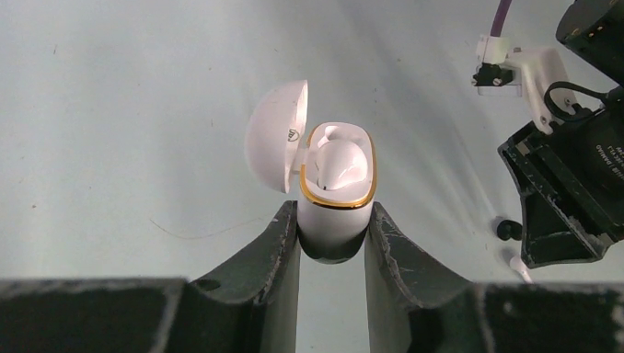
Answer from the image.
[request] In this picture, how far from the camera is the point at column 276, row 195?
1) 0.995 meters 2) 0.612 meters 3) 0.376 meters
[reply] 3
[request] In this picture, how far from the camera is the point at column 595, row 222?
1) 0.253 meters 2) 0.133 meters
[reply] 1
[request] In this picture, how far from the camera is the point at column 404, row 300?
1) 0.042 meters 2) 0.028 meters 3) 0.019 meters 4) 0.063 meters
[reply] 4
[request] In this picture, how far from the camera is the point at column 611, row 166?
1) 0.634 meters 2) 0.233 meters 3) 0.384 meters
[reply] 2
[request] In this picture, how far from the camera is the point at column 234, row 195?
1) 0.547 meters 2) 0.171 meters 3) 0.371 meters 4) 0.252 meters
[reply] 3
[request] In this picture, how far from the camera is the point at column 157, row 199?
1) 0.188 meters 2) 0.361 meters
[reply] 2
